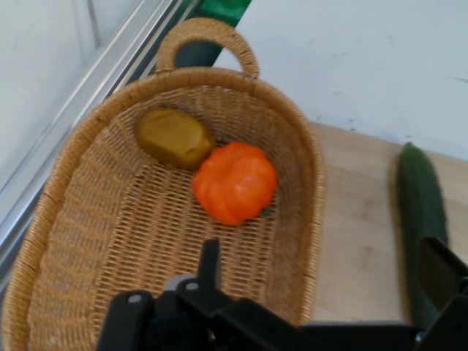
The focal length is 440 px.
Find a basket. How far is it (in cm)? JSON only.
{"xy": [314, 183], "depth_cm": 38.5}
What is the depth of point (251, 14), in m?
0.610
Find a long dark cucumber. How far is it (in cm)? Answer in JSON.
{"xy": [423, 212], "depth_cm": 39.5}
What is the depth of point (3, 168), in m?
0.567
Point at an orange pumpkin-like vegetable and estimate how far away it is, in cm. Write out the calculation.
Position in the image: (235, 183)
Endpoints: (204, 210), (265, 155)
Size in pixels = √((265 − 204)² + (210 − 155)²) = 82 px
True size ≈ 7.7 cm
Distance from the camera = focal length × true size / size in pixels = 440 × 7.7 / 82 = 41.3 cm
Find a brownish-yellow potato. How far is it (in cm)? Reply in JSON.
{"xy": [173, 137], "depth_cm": 43.9}
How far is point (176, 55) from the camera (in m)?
0.467
